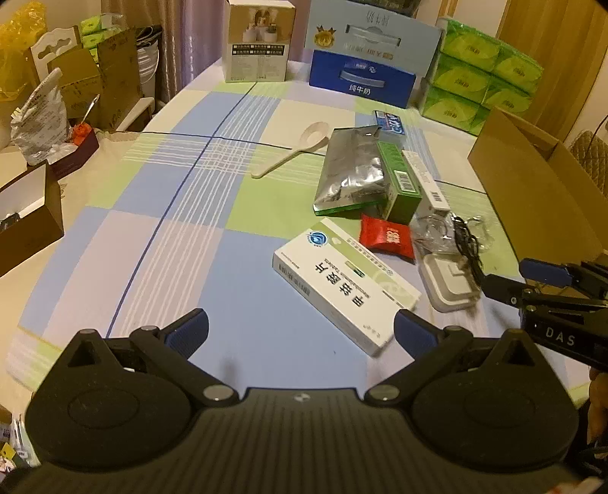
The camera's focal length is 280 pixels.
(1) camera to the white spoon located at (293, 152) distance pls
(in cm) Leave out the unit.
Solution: 38
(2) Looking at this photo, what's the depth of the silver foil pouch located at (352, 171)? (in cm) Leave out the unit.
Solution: 31
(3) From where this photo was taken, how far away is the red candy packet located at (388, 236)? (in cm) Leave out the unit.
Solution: 28
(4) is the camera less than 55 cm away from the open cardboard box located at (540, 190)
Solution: Yes.
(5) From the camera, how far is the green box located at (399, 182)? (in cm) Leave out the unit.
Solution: 29
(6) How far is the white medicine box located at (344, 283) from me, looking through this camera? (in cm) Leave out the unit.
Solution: 23
